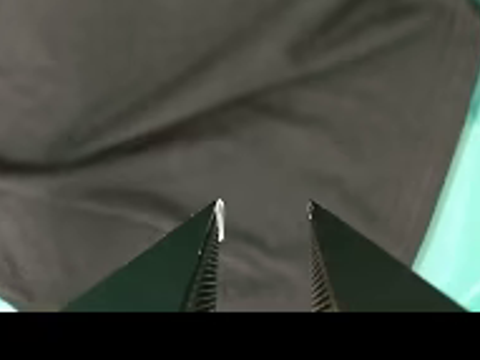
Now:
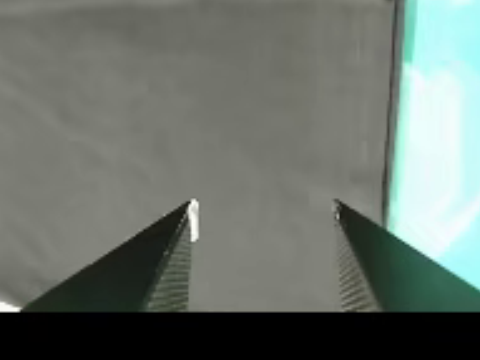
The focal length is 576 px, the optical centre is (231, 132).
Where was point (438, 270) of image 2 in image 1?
on the gripper
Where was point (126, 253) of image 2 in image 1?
on the gripper
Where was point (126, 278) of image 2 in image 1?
on the gripper
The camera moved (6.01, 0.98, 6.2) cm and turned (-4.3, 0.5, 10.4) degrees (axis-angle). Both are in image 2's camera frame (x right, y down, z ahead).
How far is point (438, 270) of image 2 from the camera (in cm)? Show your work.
Match in image 1: it moves with the camera, so can't triangulate
Depth by eye ≈ 12.1 cm
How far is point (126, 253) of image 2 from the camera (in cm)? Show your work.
Match in image 1: it moves with the camera, so can't triangulate
Depth by eye ≈ 12.9 cm
